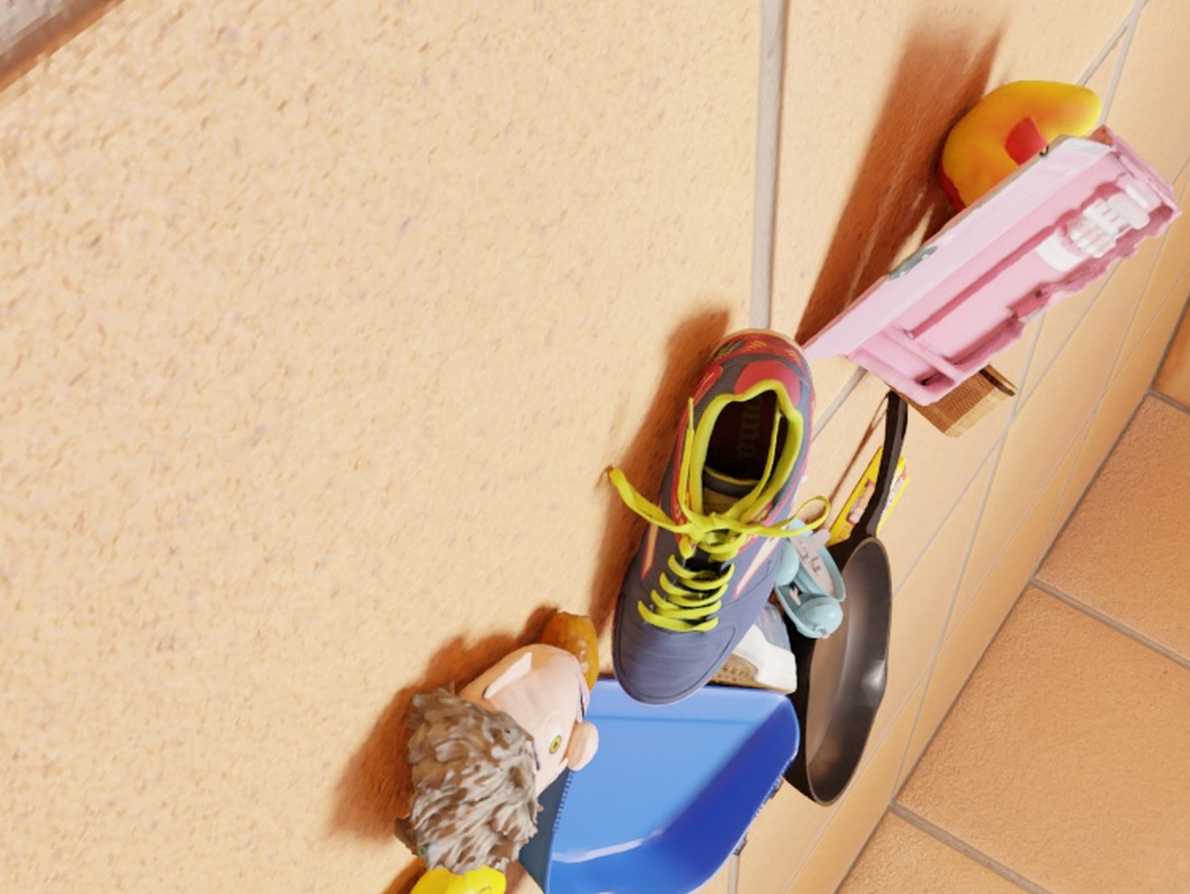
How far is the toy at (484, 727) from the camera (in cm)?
74.4
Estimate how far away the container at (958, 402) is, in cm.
110.6
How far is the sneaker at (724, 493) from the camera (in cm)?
81.4
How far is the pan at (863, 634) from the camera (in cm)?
122.4
